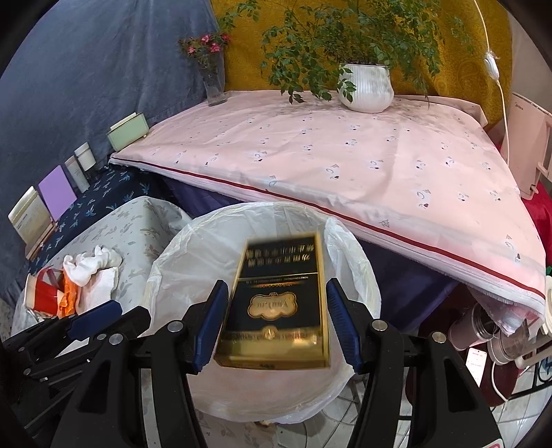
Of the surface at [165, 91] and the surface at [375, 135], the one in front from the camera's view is the surface at [375, 135].
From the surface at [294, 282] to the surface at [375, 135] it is 35.8 centimetres.
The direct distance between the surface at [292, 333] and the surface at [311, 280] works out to 3.0 centimetres.
